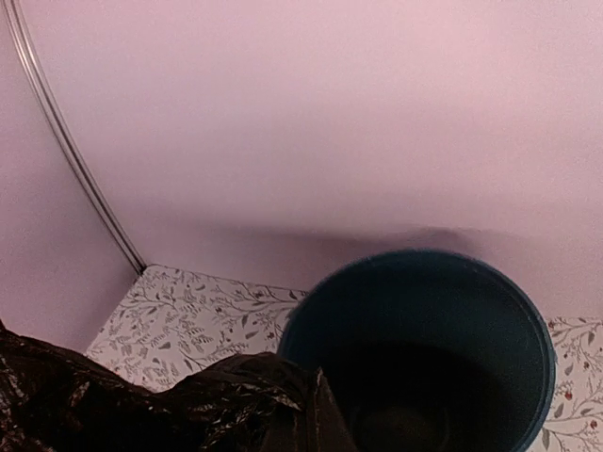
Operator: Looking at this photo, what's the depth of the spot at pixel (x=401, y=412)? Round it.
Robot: 39 cm.
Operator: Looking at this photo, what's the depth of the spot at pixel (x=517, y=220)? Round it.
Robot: 39 cm.
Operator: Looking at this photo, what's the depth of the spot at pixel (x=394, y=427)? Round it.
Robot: 38 cm.
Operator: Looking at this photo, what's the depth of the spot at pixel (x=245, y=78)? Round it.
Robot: 40 cm.
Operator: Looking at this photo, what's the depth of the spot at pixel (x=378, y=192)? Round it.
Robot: 45 cm.
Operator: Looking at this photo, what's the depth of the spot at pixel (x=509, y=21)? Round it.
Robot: 24 cm.
